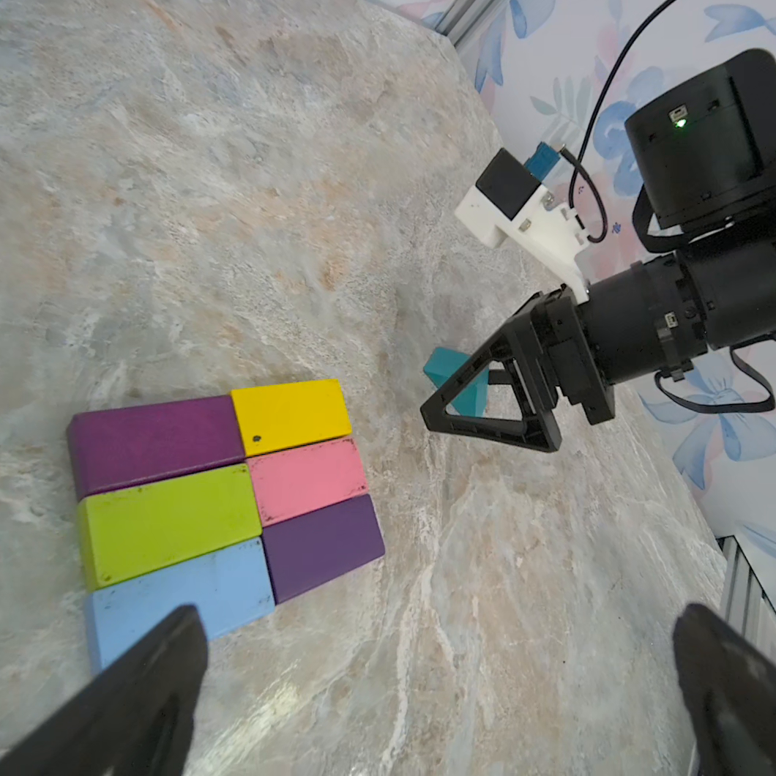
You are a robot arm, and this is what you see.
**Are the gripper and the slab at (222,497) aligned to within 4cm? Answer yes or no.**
No

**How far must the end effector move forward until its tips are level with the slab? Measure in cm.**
The slab is 9.4cm ahead.

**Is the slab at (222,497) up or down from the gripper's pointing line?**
Shift down.

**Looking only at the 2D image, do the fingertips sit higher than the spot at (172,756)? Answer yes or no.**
Yes.

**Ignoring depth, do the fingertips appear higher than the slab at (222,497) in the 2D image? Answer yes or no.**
No.

